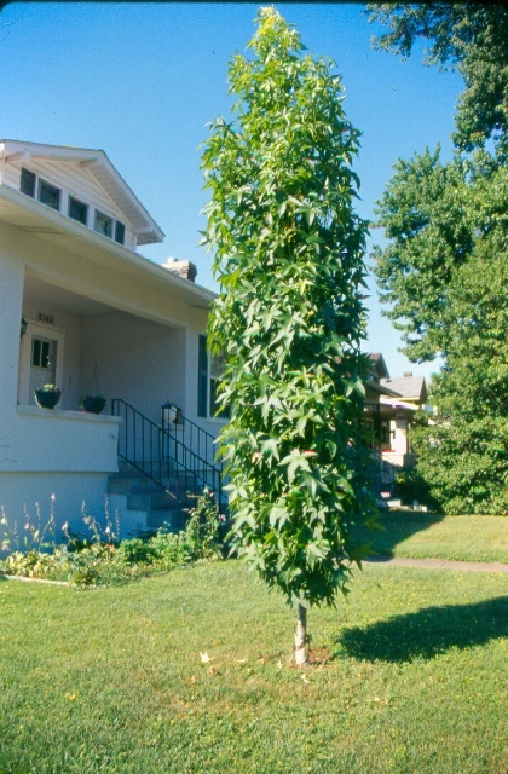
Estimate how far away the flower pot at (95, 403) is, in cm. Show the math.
Edge pixels: (81, 404), (106, 404)
Physical size ≈ 38.6 cm
Apparent size = 106 - 81 = 25 px
Focal length ≈ 690 px
Distance from the camera = focal length × physical size / apparent size = 690 × 38.6 / 25 = 1065.4 cm
